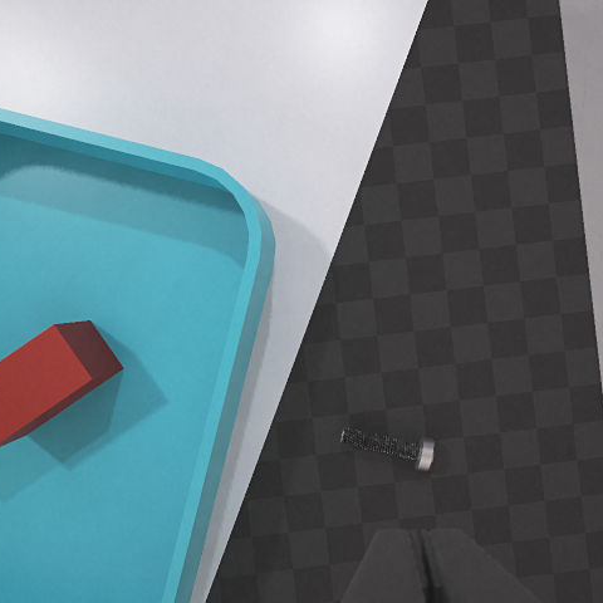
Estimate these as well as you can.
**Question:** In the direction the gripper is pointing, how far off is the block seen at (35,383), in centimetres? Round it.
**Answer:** 12 centimetres.

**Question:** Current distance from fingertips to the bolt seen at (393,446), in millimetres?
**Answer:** 149 millimetres.

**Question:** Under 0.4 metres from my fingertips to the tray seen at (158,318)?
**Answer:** Yes.

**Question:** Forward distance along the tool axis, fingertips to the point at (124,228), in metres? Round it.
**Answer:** 0.15 metres.

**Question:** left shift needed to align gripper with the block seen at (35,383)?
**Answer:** Yes.

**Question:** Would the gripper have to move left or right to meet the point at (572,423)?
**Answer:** Right.

